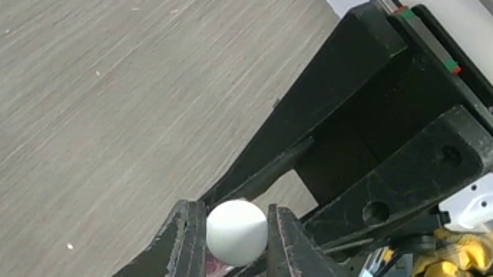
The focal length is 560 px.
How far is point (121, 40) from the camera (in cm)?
58.6
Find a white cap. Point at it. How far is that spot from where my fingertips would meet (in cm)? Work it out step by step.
Where the fingertips would meet: at (235, 208), depth ≈ 14.9 cm
White cap: at (235, 231), depth ≈ 15.1 cm
Ahead = object depth − fingertip depth = 15.1 − 14.9 = 0.2 cm
Right of the fingertips ≈ 0.0 cm
Down from the fingertips ≈ 0.6 cm
Straight-line distance = √(ahead² + right² + down²) = √(0.2² + 0.0² + 0.6²) = 0.6 cm
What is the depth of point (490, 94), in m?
0.188
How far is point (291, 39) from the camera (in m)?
0.744
